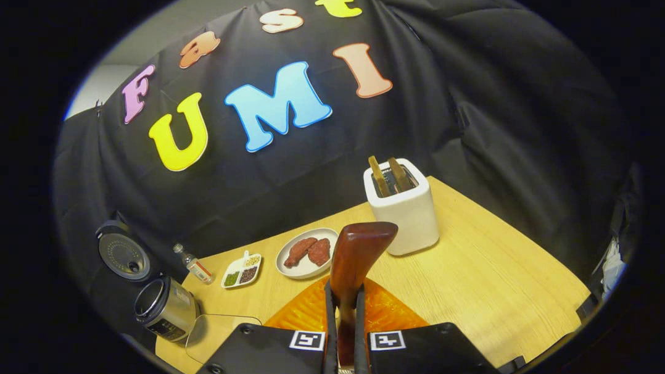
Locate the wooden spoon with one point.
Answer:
[355, 264]

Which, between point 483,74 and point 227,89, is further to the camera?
point 227,89

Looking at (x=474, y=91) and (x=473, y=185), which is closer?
(x=474, y=91)

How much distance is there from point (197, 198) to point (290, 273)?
62.0cm

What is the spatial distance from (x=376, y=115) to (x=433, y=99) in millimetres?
270

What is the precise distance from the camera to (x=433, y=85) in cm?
66.2

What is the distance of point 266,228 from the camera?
83.3cm

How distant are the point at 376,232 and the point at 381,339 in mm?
58

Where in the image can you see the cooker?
[165,307]

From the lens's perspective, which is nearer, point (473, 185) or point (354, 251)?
point (354, 251)

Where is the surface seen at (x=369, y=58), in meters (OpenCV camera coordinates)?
(0.142, -0.618, 0.663)

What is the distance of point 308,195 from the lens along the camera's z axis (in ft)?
2.653

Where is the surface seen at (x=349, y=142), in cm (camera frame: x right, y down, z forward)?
(6.5, -19.6, 76.3)

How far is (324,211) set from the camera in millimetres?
834

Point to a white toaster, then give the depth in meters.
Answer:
(404,209), 0.336 meters

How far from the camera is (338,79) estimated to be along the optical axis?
68.7 centimetres

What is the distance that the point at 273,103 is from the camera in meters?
0.697

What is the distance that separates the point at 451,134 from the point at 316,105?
59.0 centimetres

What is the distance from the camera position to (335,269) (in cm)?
10.1

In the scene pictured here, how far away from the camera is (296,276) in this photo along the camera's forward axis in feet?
1.409
